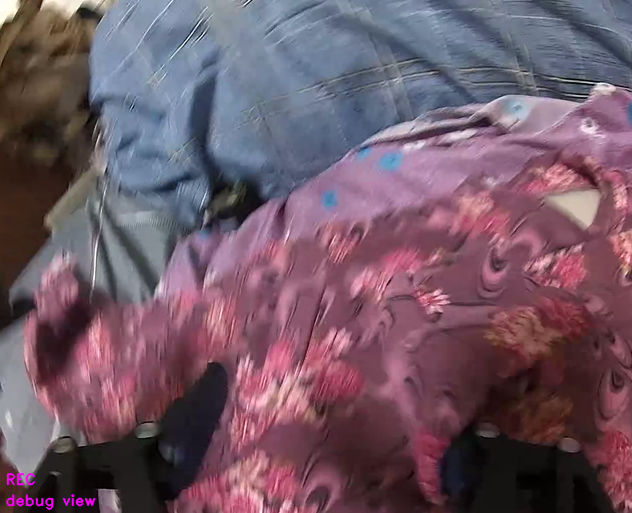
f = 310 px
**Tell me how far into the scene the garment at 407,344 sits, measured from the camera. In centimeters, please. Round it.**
15 cm

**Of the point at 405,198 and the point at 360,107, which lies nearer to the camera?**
The point at 405,198

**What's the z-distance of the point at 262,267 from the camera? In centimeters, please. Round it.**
24 cm

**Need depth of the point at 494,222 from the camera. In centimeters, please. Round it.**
17 cm

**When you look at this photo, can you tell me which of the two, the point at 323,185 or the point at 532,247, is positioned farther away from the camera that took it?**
The point at 323,185

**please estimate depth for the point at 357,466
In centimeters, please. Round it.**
12 cm

